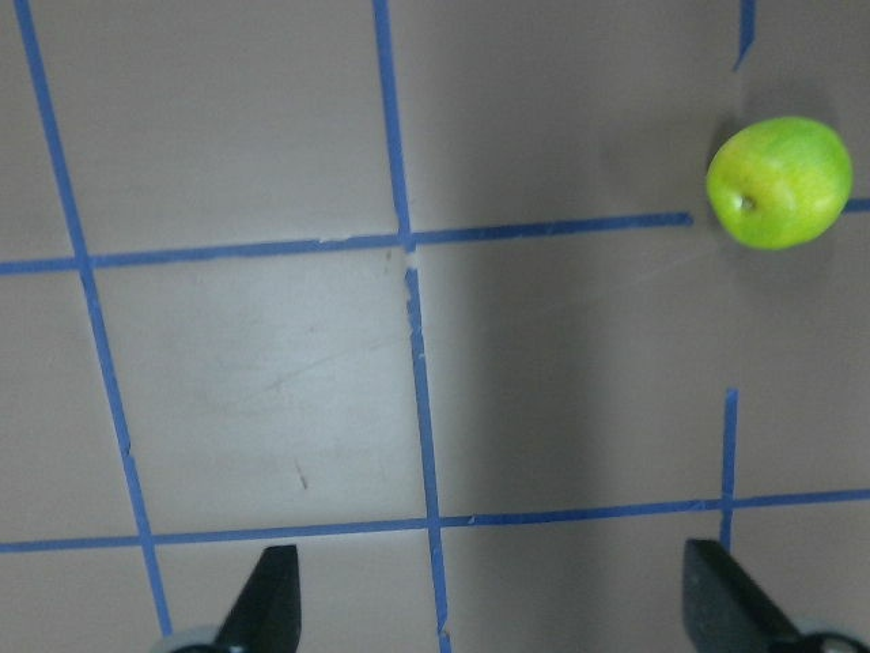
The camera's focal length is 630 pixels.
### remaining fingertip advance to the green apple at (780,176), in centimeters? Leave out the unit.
23.5

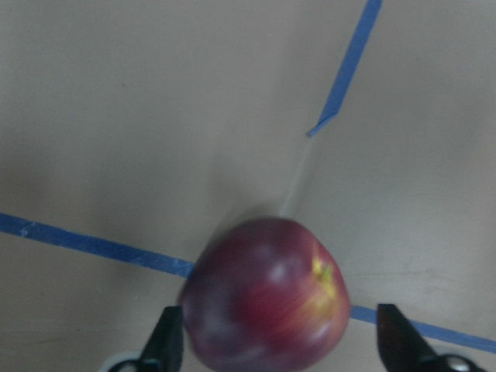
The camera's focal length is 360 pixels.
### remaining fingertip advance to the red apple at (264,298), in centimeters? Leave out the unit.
3.3

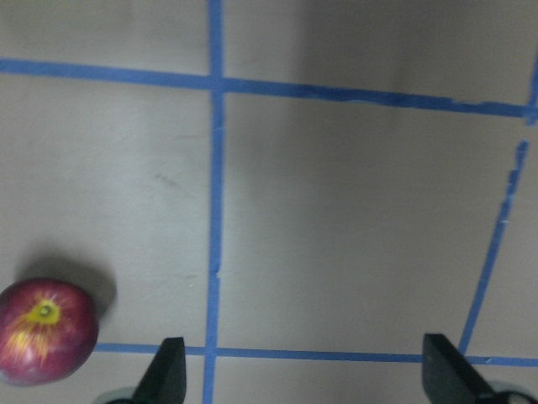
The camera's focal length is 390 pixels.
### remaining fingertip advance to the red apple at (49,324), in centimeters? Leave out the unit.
10.7

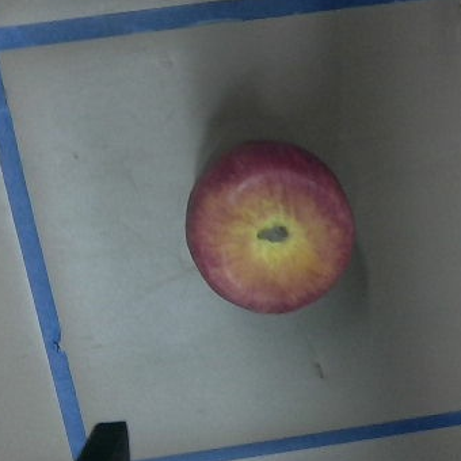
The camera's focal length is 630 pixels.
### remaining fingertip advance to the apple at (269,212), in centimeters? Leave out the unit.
10.1

